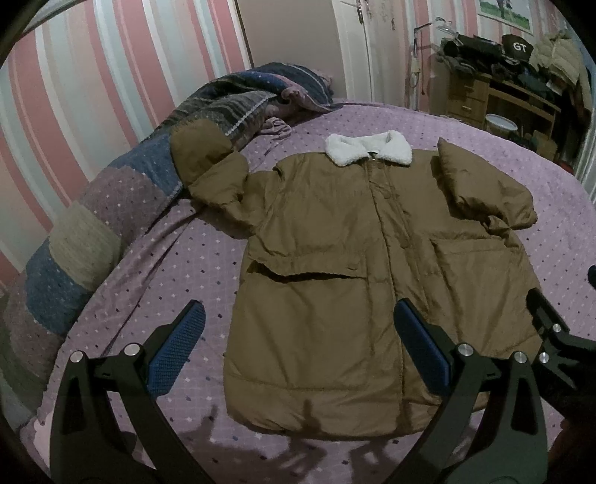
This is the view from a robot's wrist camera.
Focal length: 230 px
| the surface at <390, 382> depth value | 22.7 centimetres |
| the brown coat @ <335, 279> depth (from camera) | 34.5 centimetres |
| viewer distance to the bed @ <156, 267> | 46.9 centimetres |
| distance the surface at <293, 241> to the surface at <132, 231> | 39.8 centimetres |
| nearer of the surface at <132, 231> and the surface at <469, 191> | The surface at <469, 191> |
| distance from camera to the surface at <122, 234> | 43.8 centimetres |
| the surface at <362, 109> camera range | 91.0 centimetres |
